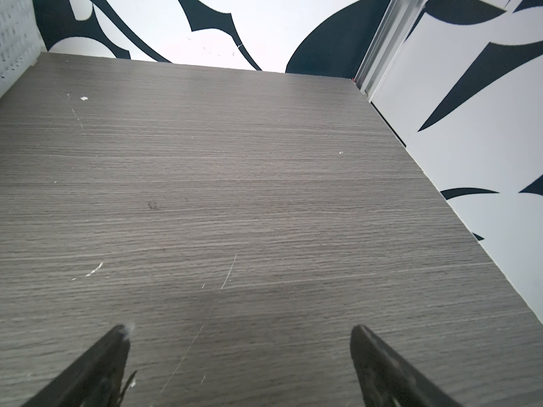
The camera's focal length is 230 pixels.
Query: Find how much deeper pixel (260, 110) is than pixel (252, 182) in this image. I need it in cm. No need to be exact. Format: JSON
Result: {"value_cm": 8}
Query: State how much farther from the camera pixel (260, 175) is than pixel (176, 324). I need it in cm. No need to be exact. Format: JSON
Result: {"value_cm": 10}
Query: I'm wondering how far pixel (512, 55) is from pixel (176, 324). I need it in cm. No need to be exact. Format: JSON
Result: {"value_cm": 41}
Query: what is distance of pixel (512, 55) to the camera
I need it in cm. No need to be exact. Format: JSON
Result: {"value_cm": 28}
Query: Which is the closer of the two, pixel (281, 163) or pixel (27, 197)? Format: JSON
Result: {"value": "pixel (27, 197)"}
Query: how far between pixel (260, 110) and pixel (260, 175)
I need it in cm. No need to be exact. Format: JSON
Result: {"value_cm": 12}
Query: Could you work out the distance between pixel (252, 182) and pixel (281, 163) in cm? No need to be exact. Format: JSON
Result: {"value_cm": 5}
